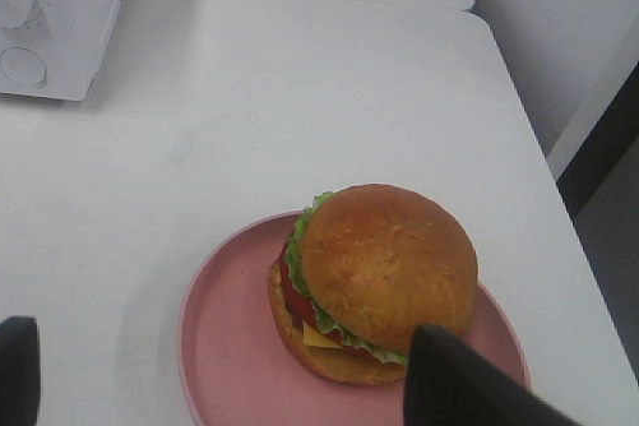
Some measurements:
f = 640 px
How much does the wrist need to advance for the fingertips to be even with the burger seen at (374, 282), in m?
about 0.187 meters
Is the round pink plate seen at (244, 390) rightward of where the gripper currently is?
yes
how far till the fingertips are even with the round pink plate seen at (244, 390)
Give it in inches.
about 7.9 inches
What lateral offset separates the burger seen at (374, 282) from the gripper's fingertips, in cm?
right: 7.7 centimeters
